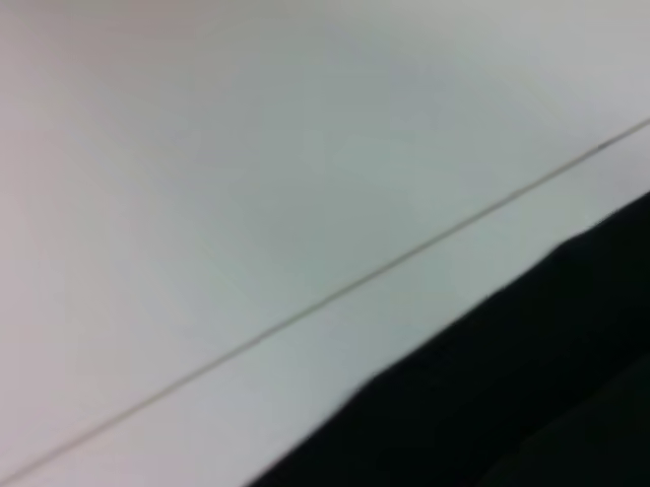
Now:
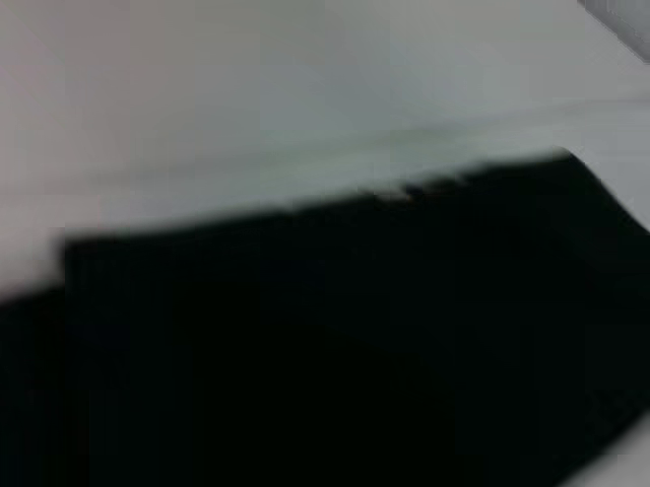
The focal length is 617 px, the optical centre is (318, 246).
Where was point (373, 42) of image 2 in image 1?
[498, 77]
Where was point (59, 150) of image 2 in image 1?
[232, 303]
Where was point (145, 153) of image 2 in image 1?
[311, 279]
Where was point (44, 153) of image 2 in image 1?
[219, 311]
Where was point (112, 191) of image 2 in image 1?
[292, 330]
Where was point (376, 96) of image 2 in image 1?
[523, 134]
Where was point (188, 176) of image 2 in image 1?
[359, 289]
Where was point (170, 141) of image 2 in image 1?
[330, 258]
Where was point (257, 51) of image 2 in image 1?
[384, 132]
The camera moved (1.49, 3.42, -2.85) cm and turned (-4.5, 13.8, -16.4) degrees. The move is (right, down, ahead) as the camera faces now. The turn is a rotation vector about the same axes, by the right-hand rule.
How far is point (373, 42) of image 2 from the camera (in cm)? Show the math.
Match in image 1: (498, 77)
Lens distortion: small
Corrected for the turn = (498, 77) rotated by (4.5, -13.8, 16.4) degrees = (394, 70)
Shift in y = 70 - 42 = 28 px
Pixels from centre = 70 - 246 = -176 px
Depth = (focal length · move down - pixels from centre · move ahead) / shift = (617 · 3.42 - (-176) · (-2.85)) / 28 = (2110.14 - 501.6) / 28 = 1608.54 / 28 = 57.4 cm
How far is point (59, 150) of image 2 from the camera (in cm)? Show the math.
Match in image 1: (232, 303)
Lens distortion: small
Corrected for the turn = (232, 303) rotated by (4.5, -13.8, 16.4) degrees = (68, 207)
Shift in y = 207 - 150 = 57 px
Pixels from centre = 207 - 246 = -39 px
Depth = (focal length · move down - pixels from centre · move ahead) / shift = (617 · 3.42 - (-39) · (-2.85)) / 57 = (2110.14 - 111.15) / 57 = 1998.99 / 57 = 35.1 cm
